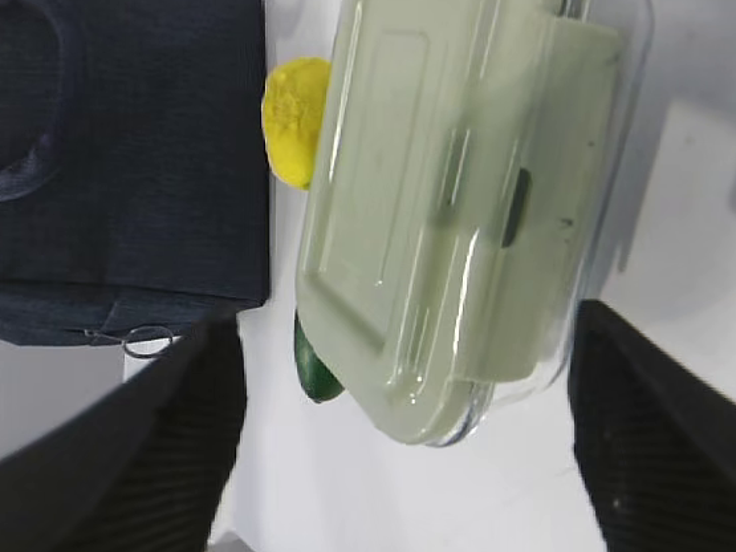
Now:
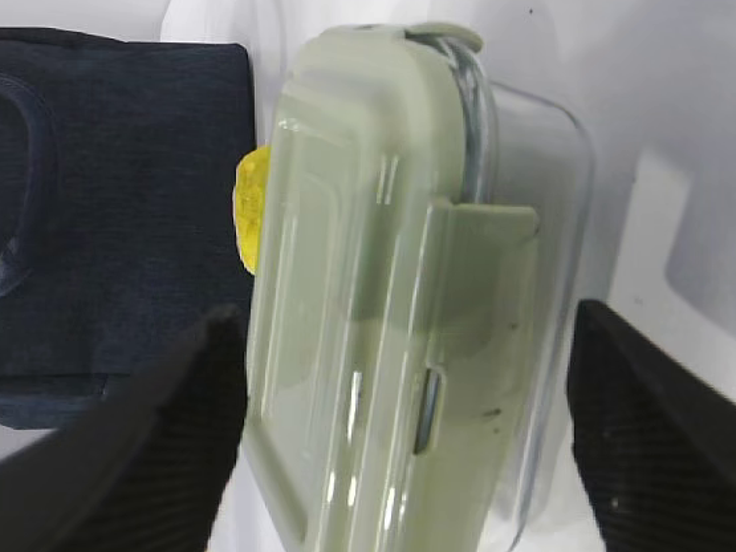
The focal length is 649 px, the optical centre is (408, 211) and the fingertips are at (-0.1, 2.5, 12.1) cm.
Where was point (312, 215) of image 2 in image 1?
[390, 69]
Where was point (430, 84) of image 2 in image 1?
out of view
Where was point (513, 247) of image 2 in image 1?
[598, 65]
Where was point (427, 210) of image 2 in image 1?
[533, 20]
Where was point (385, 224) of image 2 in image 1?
[484, 53]
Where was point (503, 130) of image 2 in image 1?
out of view
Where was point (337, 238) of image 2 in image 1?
[425, 78]
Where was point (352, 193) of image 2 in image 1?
[447, 30]
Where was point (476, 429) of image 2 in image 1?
[553, 233]
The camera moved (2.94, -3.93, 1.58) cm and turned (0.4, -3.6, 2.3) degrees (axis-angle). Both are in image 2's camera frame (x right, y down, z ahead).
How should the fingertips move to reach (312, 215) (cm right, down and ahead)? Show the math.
Same point in image 1: (390, 69)
Lens distortion: small
Without the rotation = (390, 69) rotated by (-0.4, 3.6, -2.3) degrees = (425, 74)
Disparity in y = 74 - 215 = -141 px
Pixels from centre = 74 - 211 = -137 px
Depth = (focal length · move down - pixels from centre · move ahead) / disparity = (649 · (-3.93) - (-137) · 1.58) / (-141) = (-2550.57 - (-216.46)) / (-141) = -2334.11 / (-141) = 16.6 cm
Right of the camera = (x - centre x) · depth / focal length = (312 - 408) · 16.6 / 649 = -2.5 cm
Down from the camera = (y - centre y) · depth / focal length = (215 - 211) · 16.6 / 649 = 0.1 cm
From the fingertips = (right, down, depth) - fingertips = (-2.5, 0.1, 16.6) - (-0.1, 2.5, 12.1) = (-2.4, -2.4, 4.5) cm
If I closed now, would that point be between the fingertips? no
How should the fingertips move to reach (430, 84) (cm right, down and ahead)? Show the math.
Same point in image 1: out of view, so can't triangulate
Depth ≈ 12.3 cm
Right of the camera = (x - centre x) · depth / focal length = (430 - 408) · 12.3 / 649 = 0.4 cm
Down from the camera = (y - centre y) · depth / focal length = (84 - 211) · 12.3 / 649 = -2.4 cm
From the fingertips = (right, down, depth) - fingertips = (0.4, -2.4, 12.3) - (-0.1, 2.5, 12.1) = (0.5, -4.9, 0.2) cm
If I closed now, would that point be between the fingertips? no
